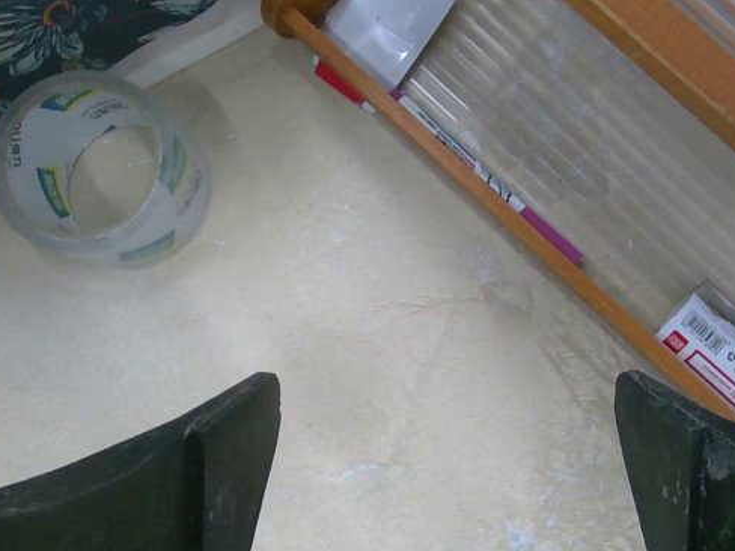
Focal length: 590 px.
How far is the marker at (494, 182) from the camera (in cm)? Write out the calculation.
True size ≈ 14.2 cm
Opposite edges: (394, 92), (582, 261)
Apparent size = √((582 - 394)² + (261 - 92)²) = 253 px
Depth = focal length · true size / apparent size = 590 · 14.2 / 253 = 33.1 cm
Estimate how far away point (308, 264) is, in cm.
33.8
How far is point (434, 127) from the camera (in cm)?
33.0
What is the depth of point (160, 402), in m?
0.332
